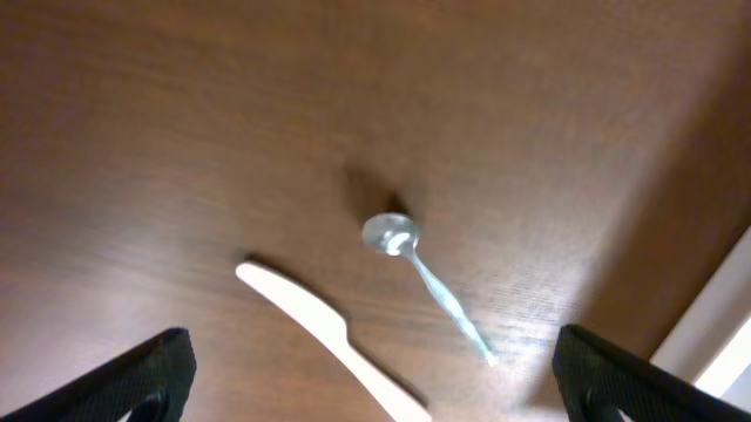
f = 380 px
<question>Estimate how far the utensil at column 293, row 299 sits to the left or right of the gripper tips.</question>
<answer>left: 50 mm</answer>
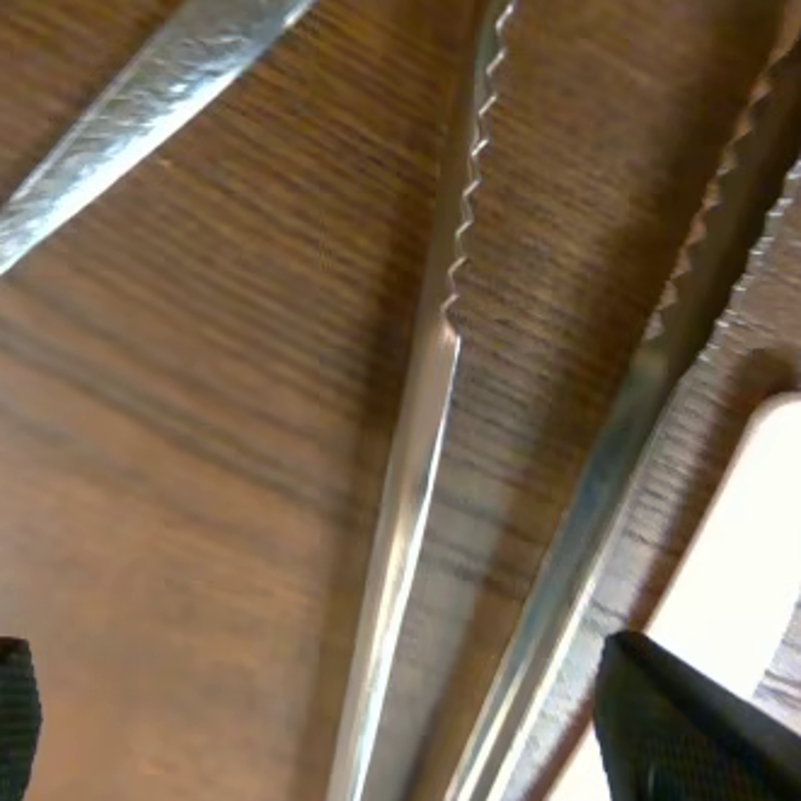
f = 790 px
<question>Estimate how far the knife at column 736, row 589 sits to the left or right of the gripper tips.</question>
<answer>right: 70 mm</answer>
